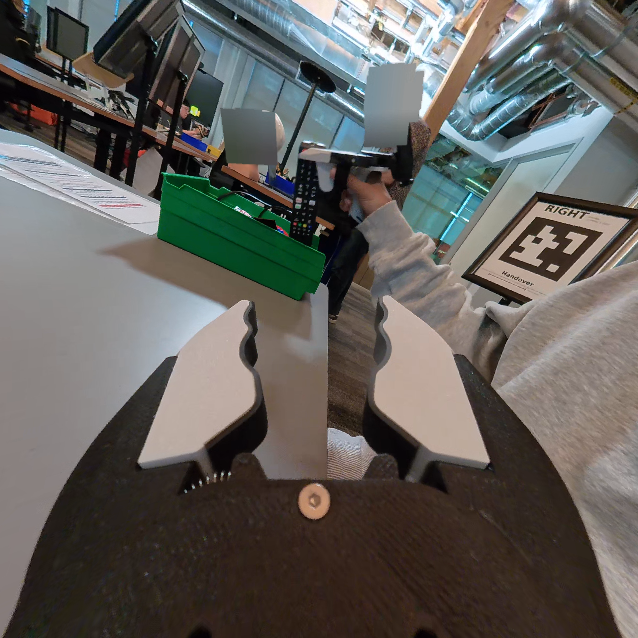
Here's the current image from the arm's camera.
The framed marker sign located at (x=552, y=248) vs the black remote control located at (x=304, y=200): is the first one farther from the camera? yes
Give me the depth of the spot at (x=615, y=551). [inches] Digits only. 6.9
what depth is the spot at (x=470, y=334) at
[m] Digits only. 0.390
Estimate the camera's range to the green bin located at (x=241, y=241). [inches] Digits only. 17.7
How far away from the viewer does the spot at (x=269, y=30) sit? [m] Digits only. 4.186
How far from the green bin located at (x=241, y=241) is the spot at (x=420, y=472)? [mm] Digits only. 449
